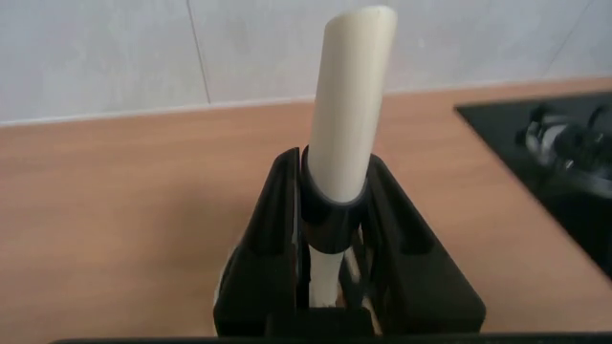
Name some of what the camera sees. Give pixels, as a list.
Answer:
- upright utensil (349, 96)

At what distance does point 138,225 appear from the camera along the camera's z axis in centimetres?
41.2

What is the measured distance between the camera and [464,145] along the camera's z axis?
578 mm

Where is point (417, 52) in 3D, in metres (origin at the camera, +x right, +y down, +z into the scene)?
(0.234, -0.264, 0.653)

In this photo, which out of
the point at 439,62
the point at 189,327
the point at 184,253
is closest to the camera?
the point at 189,327

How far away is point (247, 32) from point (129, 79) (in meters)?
0.234

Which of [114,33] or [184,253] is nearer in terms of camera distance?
[184,253]

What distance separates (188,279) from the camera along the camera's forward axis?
0.367 m

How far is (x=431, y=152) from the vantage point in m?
0.559

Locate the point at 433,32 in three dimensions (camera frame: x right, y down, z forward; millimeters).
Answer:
(258, -293, 627)

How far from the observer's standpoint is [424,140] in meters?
0.581

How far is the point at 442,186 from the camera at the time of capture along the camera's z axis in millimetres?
502

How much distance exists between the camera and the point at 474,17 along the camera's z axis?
62.3 centimetres

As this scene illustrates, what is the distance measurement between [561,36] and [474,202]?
53.4 cm

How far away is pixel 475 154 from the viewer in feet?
1.855

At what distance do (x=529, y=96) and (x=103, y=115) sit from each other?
930 mm

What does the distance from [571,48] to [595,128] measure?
240 mm

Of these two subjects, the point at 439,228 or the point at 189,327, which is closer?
the point at 189,327
